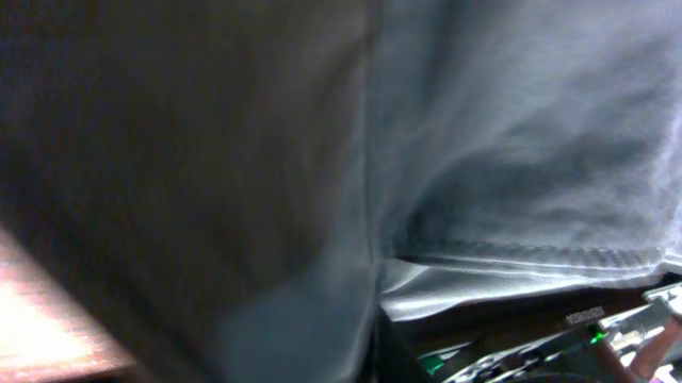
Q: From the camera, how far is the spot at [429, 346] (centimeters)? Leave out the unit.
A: 21.6
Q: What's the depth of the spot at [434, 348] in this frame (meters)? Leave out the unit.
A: 0.216
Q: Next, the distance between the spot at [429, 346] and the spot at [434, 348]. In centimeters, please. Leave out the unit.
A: 0.3
